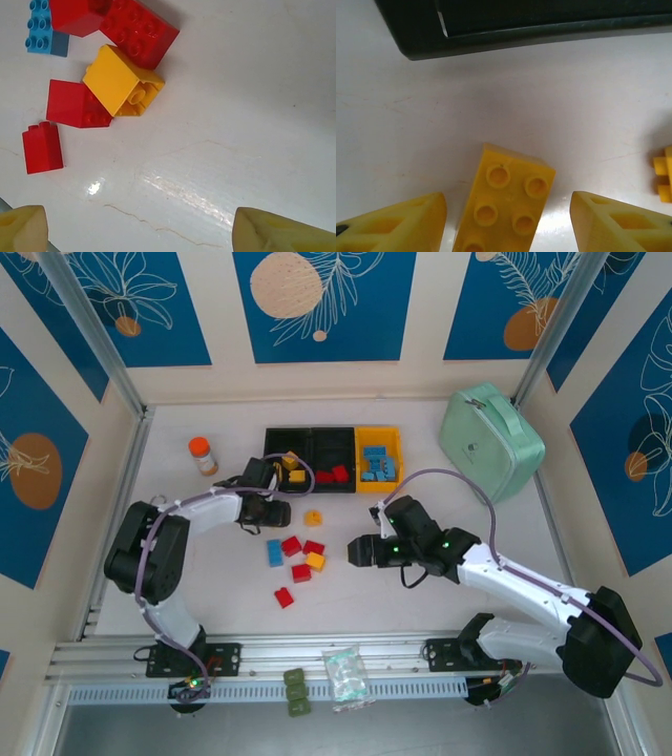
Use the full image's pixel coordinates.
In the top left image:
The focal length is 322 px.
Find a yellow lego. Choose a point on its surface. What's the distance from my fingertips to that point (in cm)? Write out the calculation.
Where the fingertips would meet: pixel (140, 222), depth: about 9.4 cm
Yellow lego: pixel (121, 81), depth: about 20.5 cm
Forward = object depth - fingertip depth = 20.5 - 9.4 = 11.1 cm
Right of the fingertips: about -1.0 cm
Down from the fingertips: about -5.0 cm
Total distance = sqrt(forward^2 + right^2 + down^2) = sqrt(11.1^2 + (-1.0)^2 + (-5.0)^2) = 12.2 cm
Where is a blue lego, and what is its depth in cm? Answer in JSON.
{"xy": [43, 17], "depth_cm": 27.1}
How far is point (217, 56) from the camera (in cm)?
20.1
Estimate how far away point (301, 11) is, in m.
0.17
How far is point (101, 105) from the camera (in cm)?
23.4
